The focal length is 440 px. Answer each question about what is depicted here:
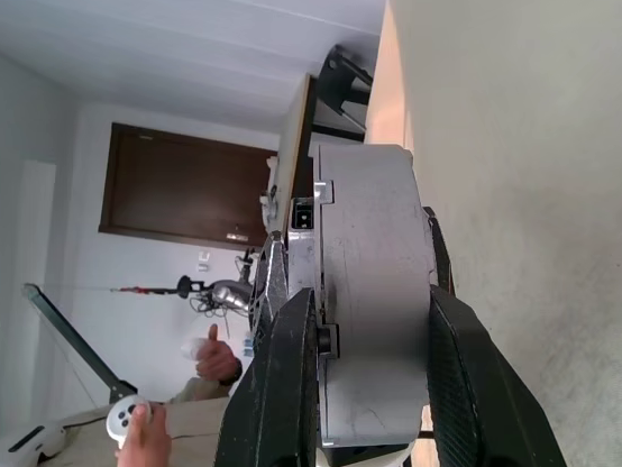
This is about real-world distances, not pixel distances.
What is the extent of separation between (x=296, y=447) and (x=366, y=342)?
35 mm

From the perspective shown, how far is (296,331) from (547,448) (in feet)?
0.138

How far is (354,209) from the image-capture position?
0.103 metres

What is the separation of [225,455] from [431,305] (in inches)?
2.00

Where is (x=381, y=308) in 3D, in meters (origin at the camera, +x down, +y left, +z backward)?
(0.016, -0.015, -0.092)

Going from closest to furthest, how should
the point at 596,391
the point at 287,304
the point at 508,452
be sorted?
the point at 508,452 → the point at 287,304 → the point at 596,391

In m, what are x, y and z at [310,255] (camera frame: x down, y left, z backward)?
(0.005, 0.000, -0.108)

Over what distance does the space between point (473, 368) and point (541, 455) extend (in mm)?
15

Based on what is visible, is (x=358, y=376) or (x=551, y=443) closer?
(x=551, y=443)

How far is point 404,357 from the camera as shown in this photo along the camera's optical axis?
0.305ft

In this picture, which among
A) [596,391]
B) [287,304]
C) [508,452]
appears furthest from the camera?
[596,391]

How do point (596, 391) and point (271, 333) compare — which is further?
point (596, 391)

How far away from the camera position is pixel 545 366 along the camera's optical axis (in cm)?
23.3

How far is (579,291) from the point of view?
8.57 inches

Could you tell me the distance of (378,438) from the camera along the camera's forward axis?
102 mm

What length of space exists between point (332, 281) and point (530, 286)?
0.204 meters

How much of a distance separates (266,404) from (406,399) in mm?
43

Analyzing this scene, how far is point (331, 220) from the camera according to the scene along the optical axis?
10.1 cm

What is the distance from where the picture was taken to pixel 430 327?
0.299ft

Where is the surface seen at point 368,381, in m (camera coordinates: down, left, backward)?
(0.032, -0.013, -0.096)

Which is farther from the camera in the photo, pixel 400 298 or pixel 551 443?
pixel 400 298

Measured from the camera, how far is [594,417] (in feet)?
0.647

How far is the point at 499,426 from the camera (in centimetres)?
6.4
